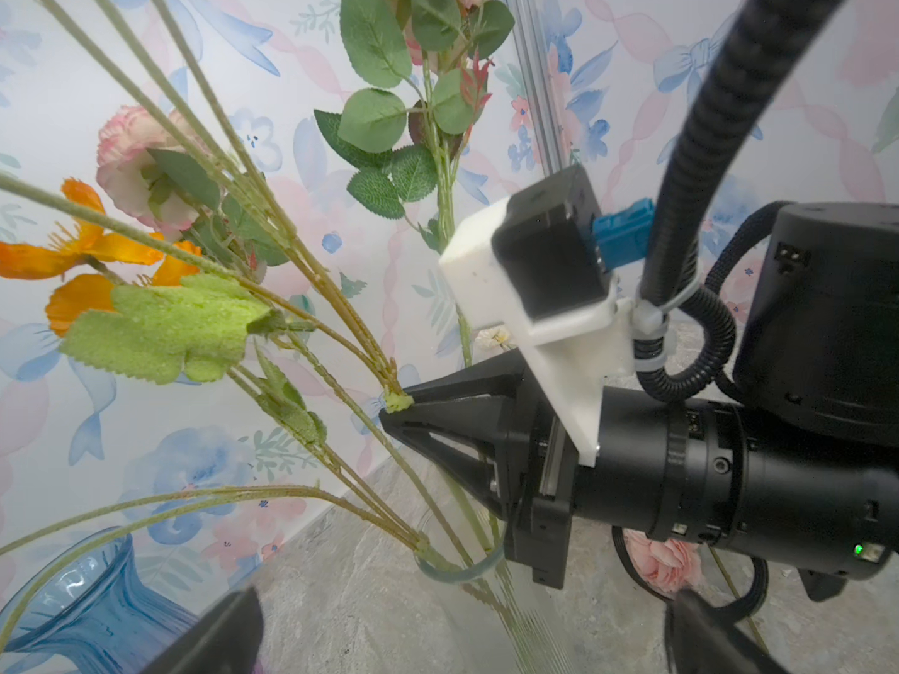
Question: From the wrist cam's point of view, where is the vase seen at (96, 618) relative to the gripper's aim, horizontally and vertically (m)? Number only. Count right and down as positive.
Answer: -0.281, 0.221

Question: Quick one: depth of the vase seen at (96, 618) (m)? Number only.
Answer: 0.329

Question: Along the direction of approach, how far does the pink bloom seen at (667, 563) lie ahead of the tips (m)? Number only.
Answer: 0.199

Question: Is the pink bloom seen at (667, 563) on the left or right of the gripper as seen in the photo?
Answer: right

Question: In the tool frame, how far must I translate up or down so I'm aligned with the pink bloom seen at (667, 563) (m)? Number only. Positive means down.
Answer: 0.223

